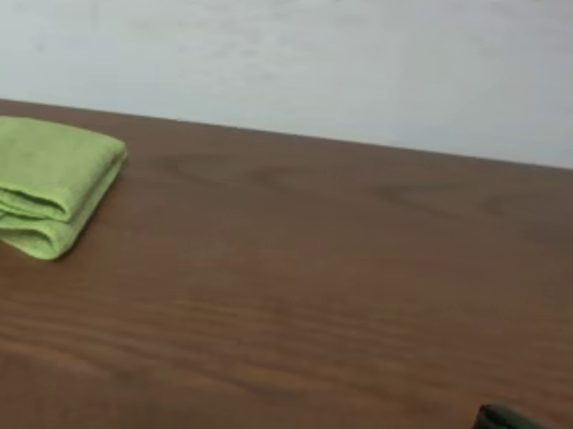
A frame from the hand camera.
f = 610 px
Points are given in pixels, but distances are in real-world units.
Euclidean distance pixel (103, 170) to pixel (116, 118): 15.6 centimeters
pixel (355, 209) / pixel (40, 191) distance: 26.0 centimeters
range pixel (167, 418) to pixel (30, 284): 13.2 centimeters
